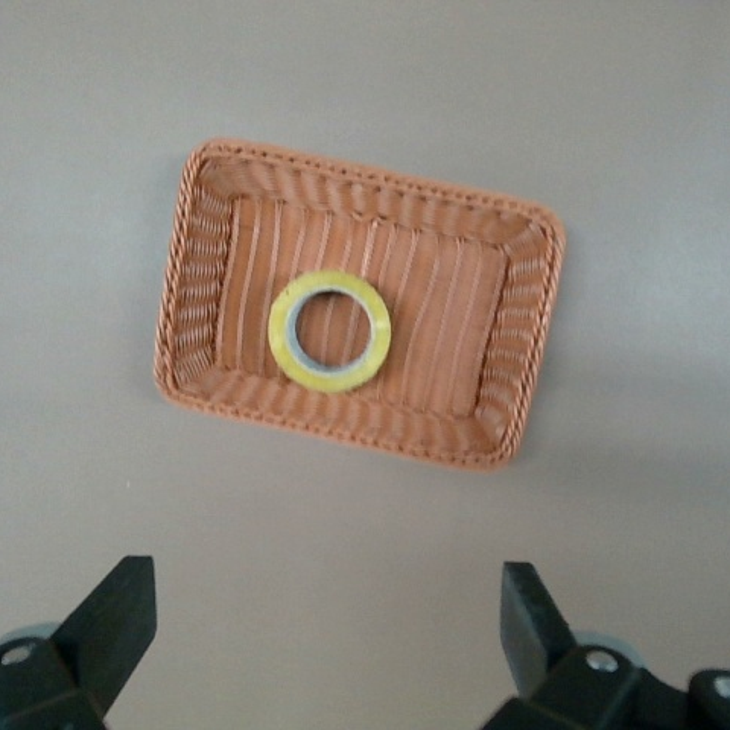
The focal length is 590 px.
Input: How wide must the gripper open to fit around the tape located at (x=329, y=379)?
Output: Just about 11.4 centimeters.
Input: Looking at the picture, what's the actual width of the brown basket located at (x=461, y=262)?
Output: Approximately 24.3 centimeters.
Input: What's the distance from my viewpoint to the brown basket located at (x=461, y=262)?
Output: It's roughly 57.7 centimeters from the lens.
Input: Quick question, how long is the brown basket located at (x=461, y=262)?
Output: About 34.4 centimeters, I think.
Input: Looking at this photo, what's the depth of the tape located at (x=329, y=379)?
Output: 56.0 centimeters, roughly.
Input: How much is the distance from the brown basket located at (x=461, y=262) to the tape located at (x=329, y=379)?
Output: About 17.3 centimeters apart.
